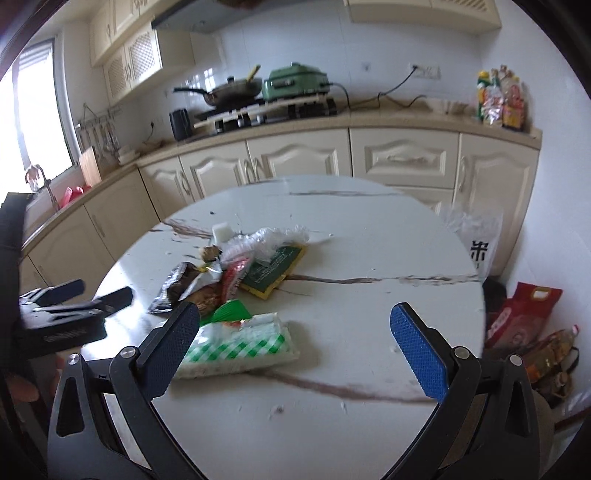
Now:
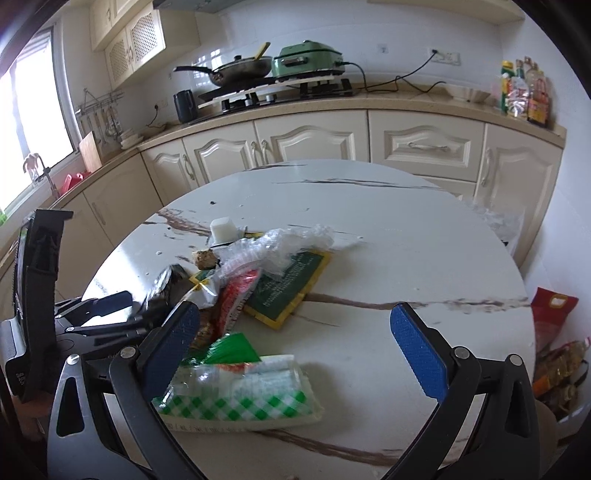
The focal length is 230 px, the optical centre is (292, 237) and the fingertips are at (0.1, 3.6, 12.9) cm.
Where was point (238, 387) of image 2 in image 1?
[236, 336]
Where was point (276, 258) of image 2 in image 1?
[264, 248]
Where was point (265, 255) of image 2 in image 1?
[256, 246]
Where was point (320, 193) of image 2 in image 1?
[302, 203]
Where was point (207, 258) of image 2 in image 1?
[211, 252]
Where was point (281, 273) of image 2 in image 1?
[268, 260]
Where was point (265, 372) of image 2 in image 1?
[256, 325]
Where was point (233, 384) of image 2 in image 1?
[232, 335]
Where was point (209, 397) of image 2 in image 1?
[214, 344]
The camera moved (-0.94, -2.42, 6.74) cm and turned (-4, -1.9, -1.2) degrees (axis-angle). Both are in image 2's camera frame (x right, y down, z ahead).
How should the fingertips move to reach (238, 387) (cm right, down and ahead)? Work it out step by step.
Same point in image 1: (236, 336)
Lens distortion: too large to triangulate
Depth ~ 12.0 cm
Right of the camera ~ -3.4 cm
Down from the camera ~ 9.5 cm
Offset = (right, down, depth) - fingertips = (-3.4, 9.5, 12.0) - (0.1, 3.6, 12.9) = (-3.5, 5.9, -0.9) cm
Is that point where the fingertips would close? no
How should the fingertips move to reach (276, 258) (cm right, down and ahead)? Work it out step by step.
Same point in image 1: (264, 248)
Lens distortion: small
Without the rotation = (264, 248) rotated by (4, 1.9, 1.2) degrees = (272, 231)
Parallax in y = 231 - 258 = -27 px
Pixels from centre = 231 - 237 = -6 px
Depth = (focal length * move down - pixels from centre * move ahead) / parallax = (230 * (-2.42) - (-6) * 6.74) / (-27) = (-556.6 - (-40.44)) / (-27) = -516.16 / (-27) = 19.1 cm
Right of the camera = (x - centre x) * depth / focal length = (276 - 292) * 19.1 / 230 = -1.3 cm
Down from the camera = (y - centre y) * depth / focal length = (258 - 237) * 19.1 / 230 = 1.7 cm
Offset = (right, down, depth) - fingertips = (-1.3, 1.7, 19.1) - (0.1, 3.6, 12.9) = (-1.4, -1.9, 6.2) cm
Is that point where the fingertips would close? no
